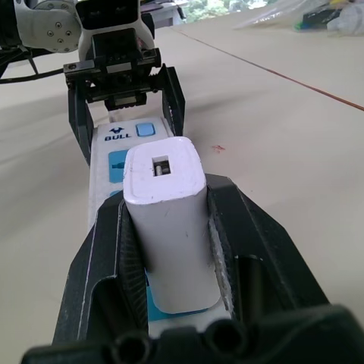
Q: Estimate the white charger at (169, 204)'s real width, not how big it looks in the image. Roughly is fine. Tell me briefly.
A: Roughly 2 cm.
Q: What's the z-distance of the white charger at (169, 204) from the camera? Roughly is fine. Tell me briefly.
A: Depth: 8 cm.
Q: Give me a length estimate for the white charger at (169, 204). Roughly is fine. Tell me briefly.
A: Probably 6 cm.
